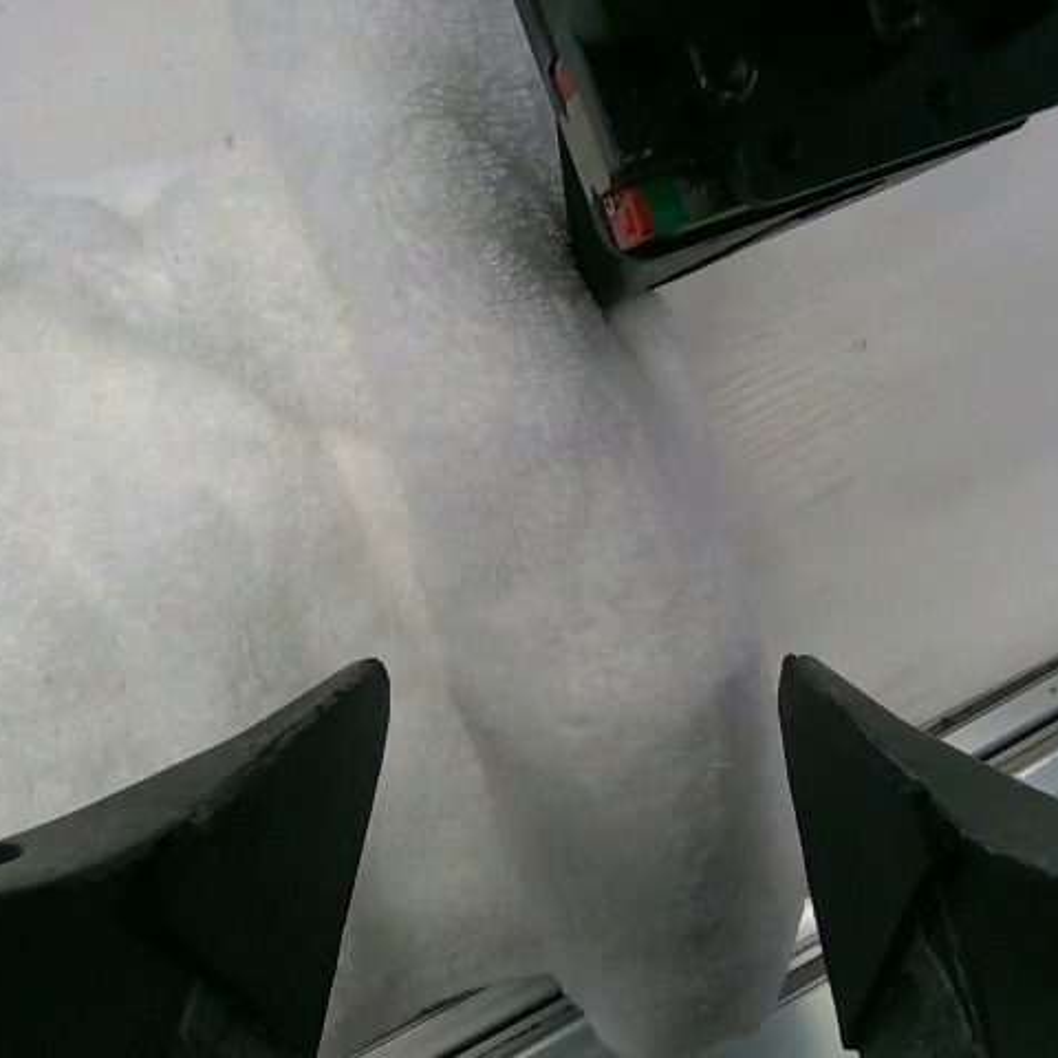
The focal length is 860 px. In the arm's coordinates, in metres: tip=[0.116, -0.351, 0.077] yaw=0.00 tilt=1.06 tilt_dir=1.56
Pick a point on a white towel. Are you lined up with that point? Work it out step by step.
White towel: pixel (258, 428)
Spot straight below the gripper: (586, 679)
Error right in the picture ≈ -0.073 m
Error up in the picture ≈ 0.055 m
Picture right, in the arm's axes = (cos(yaw), sin(yaw)) = (cos(0.00), sin(0.00)) = (1.000, 0.000)
Picture up, in the arm's axes = (-sin(yaw), cos(yaw)) = (0.000, 1.000)
Move = error right × picture right + error up × picture up = -0.073 × (1.000, 0.000) + 0.055 × (0.000, 1.000) = (-0.073, 0.055) m
Goal = tip + move = (0.116, -0.351) + (-0.073, 0.055) = (0.043, -0.296) m
Length of the move = √((-0.073)² + 0.055²) = 0.091 m
Lined up (within 0.02 m)? 0.091 ≥ 0.02, so no
